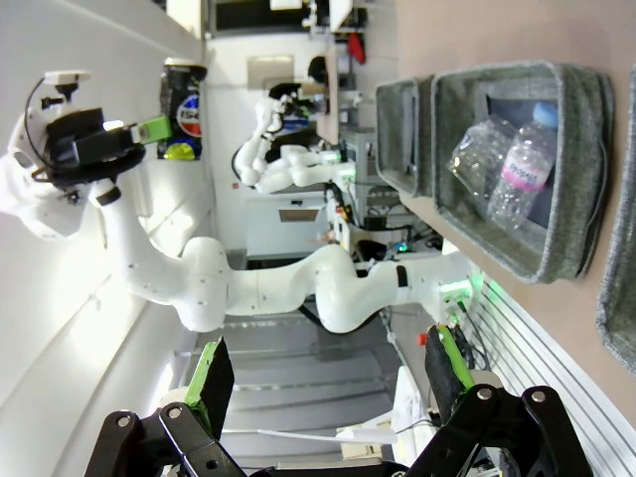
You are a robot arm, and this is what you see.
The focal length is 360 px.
1. What distance separates the spot at pixel [612, 367] from the camera? Answer in meters.
Roughly 0.26 metres from the viewpoint.
2. If I drew a straight line from the spot at pixel [491, 409] to the spot at pixel [612, 367], how long would it be? Answer in meters.
They're about 0.31 metres apart.
3. Distance of the spot at pixel [545, 235] from the lens? Answer in meters.
That's 0.38 metres.
